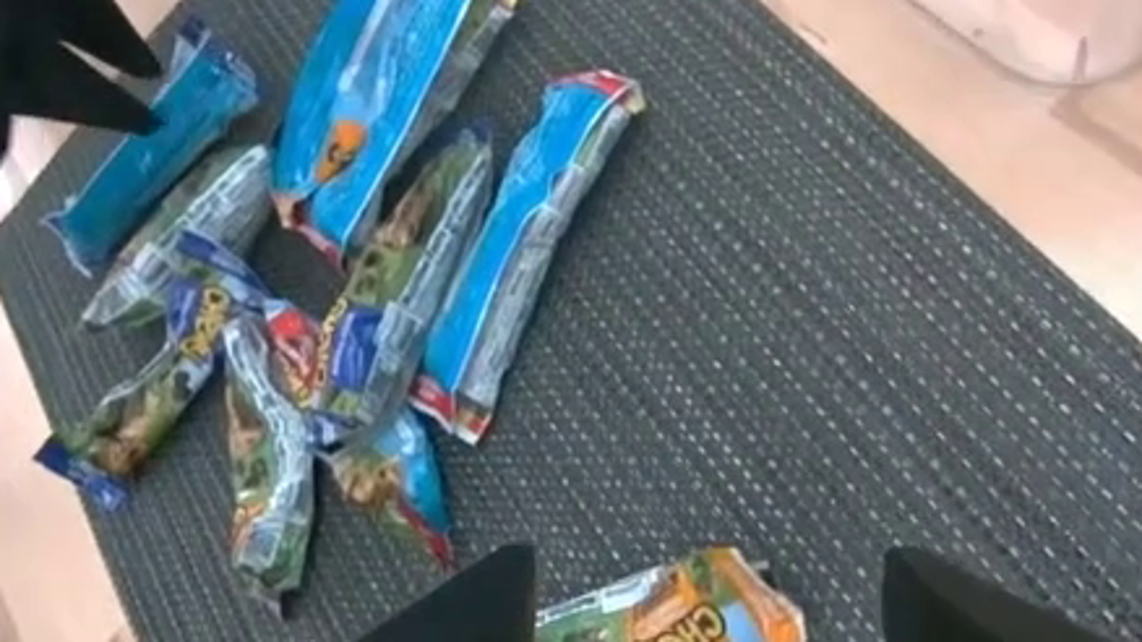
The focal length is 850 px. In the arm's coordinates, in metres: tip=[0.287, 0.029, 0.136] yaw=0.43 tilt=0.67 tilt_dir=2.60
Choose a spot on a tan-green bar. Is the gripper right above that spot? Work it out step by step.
Tan-green bar: pixel (655, 632)
Where the gripper would land: (885, 587)
Gap right in the picture ≈ -0.062 m
Gap up in the picture ≈ -0.013 m
Picture right, in the arm's axes = (cos(yaw), sin(yaw)) = (cos(0.43), sin(0.43)) = (0.909, 0.417)
Picture up, in the arm's axes = (-sin(yaw), cos(yaw)) = (-0.417, 0.909)
Move = gap right × picture right + gap up × picture up = -0.062 × (0.909, 0.417) + (-0.013) × (-0.417, 0.909) = (-0.051, -0.038) m
Target = tip + move = (0.287, 0.029) + (-0.051, -0.038) = (0.236, -0.009) m
Distance to move = √((-0.051)² + (-0.038)²) = 0.064 m
Lined up (within 0.02 m)? 0.064 ≥ 0.02, so no
